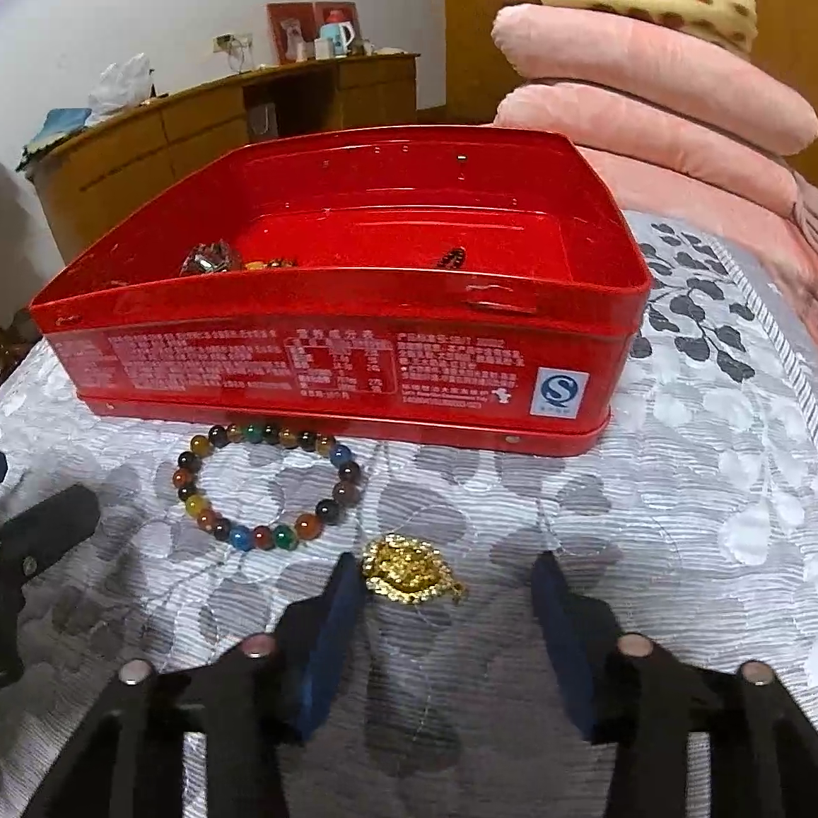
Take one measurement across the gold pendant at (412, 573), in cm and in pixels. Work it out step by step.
Physical span ≈ 2.0 cm
Edge pixels: (405, 605), (421, 539)
Span in pixels = √((421 - 405)² + (605 - 539)²) = 68 px
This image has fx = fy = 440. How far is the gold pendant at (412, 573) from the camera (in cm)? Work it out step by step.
Distance = focal length × physical span / span in pixels = 440 × 2.0 / 68 = 12.9 cm
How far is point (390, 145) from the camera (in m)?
0.248
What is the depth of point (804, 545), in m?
0.123
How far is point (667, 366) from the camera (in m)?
0.180
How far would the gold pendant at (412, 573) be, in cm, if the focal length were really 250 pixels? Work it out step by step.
Distance = focal length × physical span / span in pixels = 250 × 2.0 / 68 = 7.4 cm
